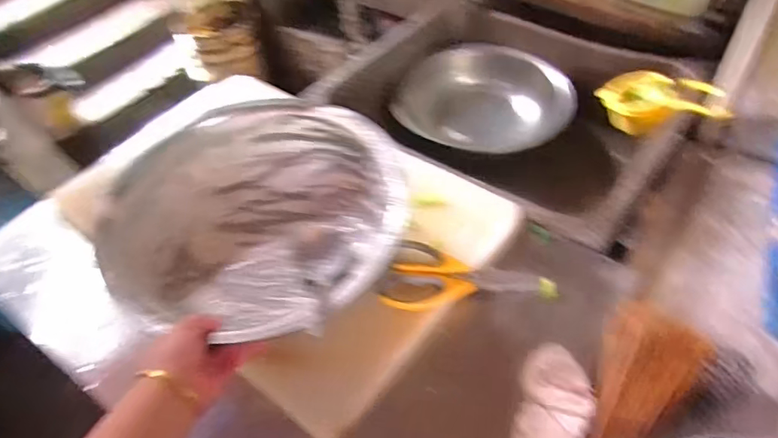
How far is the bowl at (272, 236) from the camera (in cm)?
63.1
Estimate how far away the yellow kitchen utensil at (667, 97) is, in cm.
92.3
